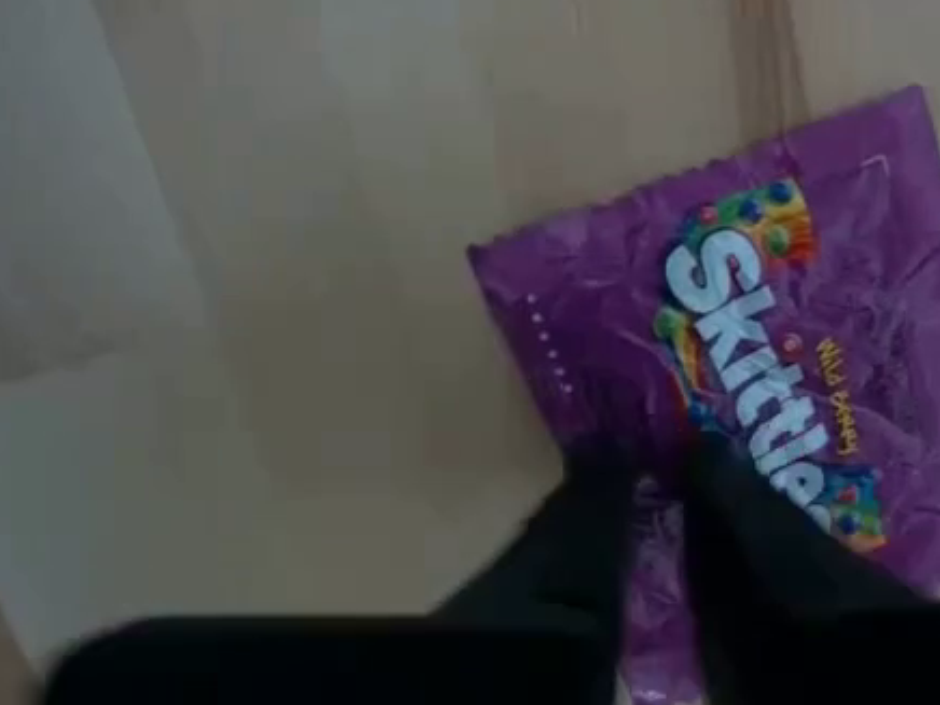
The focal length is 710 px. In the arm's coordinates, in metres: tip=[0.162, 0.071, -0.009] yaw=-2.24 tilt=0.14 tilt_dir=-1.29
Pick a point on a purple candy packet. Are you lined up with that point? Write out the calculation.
Purple candy packet: pixel (779, 380)
Where the gripper would land: (630, 447)
Offset right in the picture ≈ 0.022 m
Offset up in the picture ≈ 0.012 m
Picture right, in the arm's axes = (cos(yaw), sin(yaw)) = (cos(-2.24), sin(-2.24)) = (-0.620, -0.784)
Picture up, in the arm's axes = (-sin(yaw), cos(yaw)) = (0.784, -0.620)
Move = offset right × picture right + offset up × picture up = 0.022 × (-0.620, -0.784) + 0.012 × (0.784, -0.620) = (-0.004, -0.025) m
Target = tip + move = (0.162, 0.071) + (-0.004, -0.025) = (0.158, 0.046) m
Distance to move = √((-0.004)² + (-0.025)²) = 0.025 m
Lined up (within 0.02 m)? 0.025 ≥ 0.02, so no
